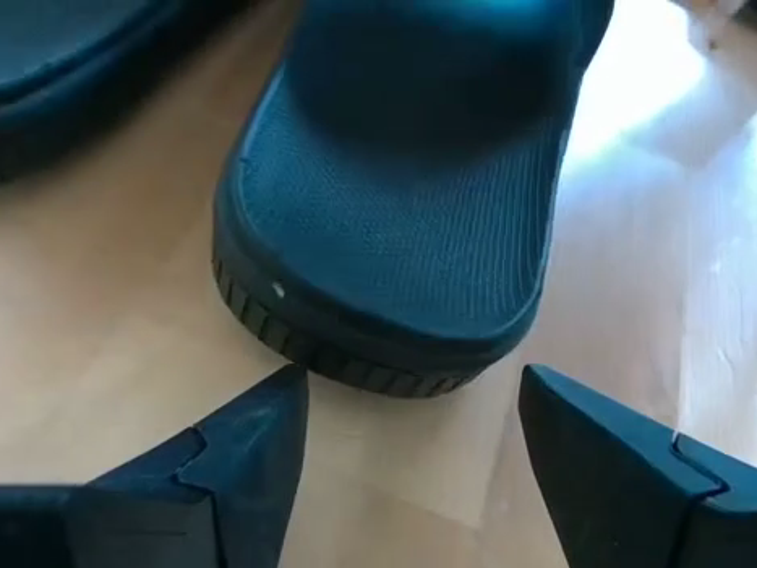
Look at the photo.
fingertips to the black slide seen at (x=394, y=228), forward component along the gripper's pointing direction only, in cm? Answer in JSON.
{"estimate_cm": 1.8}

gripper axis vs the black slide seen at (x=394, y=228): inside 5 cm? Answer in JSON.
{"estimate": true}

